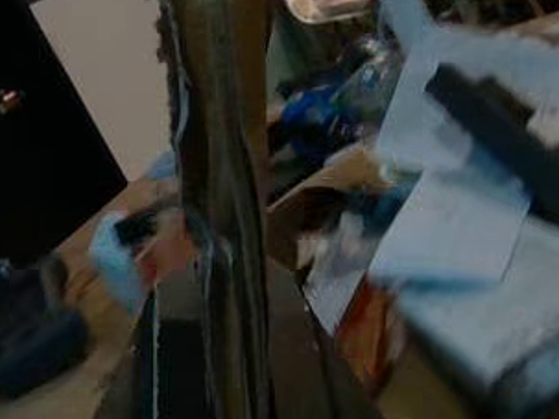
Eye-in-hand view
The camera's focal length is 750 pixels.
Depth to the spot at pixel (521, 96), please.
386 mm.
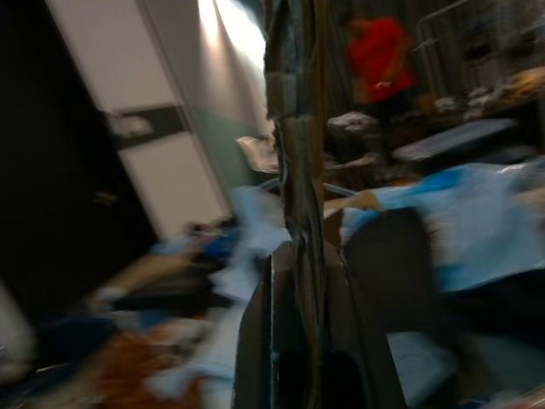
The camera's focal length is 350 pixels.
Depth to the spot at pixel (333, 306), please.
72 mm.
